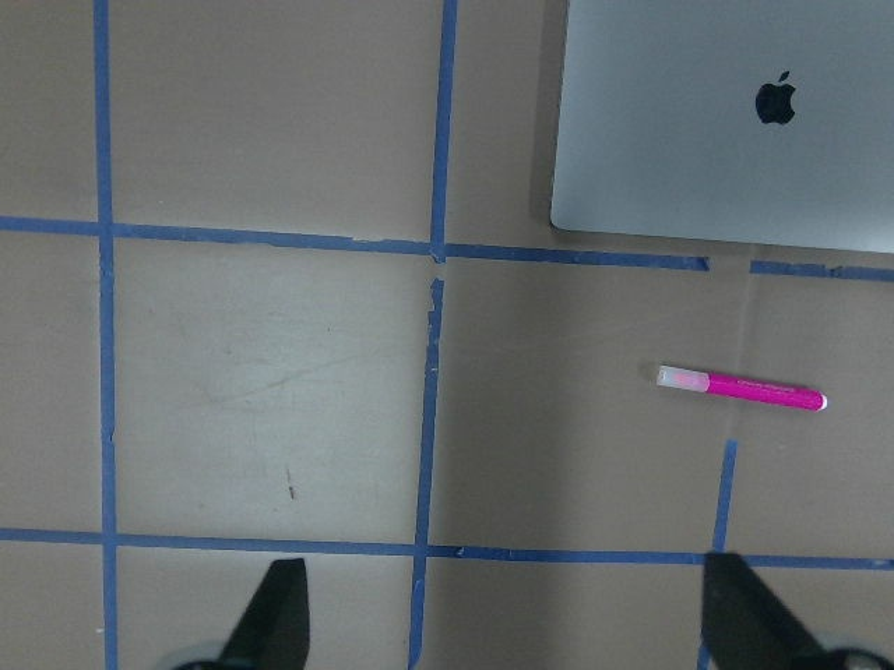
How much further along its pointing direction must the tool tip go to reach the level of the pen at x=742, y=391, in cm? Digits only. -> 33.5
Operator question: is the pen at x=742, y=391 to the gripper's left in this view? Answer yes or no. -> no
